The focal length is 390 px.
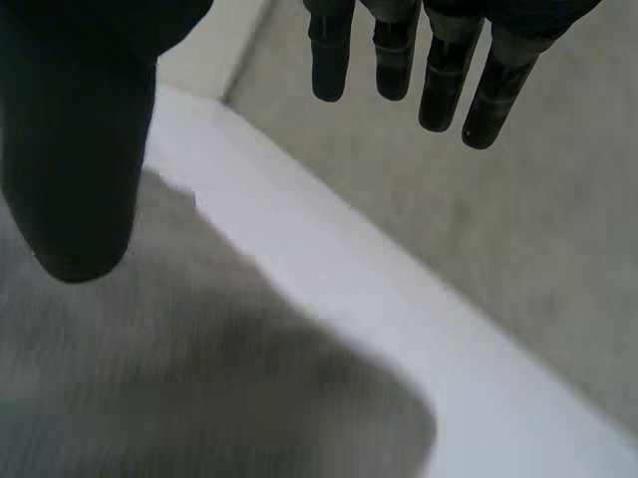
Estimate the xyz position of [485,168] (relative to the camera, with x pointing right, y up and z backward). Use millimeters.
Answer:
(264, 104, -607)

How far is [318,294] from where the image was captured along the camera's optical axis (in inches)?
14.79

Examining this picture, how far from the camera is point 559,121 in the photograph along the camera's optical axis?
21.58 inches

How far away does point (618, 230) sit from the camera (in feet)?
1.69

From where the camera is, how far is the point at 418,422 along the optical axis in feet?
0.96

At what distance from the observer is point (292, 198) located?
587 millimetres

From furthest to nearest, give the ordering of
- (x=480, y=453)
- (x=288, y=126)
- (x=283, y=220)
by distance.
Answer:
(x=288, y=126), (x=283, y=220), (x=480, y=453)

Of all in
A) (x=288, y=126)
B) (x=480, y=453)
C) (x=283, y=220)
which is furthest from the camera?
(x=288, y=126)

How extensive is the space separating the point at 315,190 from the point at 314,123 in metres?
0.17

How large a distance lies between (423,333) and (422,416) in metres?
0.14

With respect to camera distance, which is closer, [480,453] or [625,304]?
[480,453]

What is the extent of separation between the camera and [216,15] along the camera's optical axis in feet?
2.53

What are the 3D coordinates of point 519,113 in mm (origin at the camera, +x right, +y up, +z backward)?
(302, 182, -576)

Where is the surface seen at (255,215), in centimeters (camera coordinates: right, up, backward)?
(-7.0, 2.4, -46.3)

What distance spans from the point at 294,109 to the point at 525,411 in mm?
660

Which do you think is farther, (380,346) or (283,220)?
(283,220)

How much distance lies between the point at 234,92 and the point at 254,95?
6.7 centimetres

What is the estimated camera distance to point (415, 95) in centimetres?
66.5

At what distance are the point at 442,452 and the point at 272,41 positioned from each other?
2.718 feet

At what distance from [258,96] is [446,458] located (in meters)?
0.79

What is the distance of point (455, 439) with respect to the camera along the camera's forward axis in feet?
0.99

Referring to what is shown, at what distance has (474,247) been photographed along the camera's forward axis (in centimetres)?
62.0
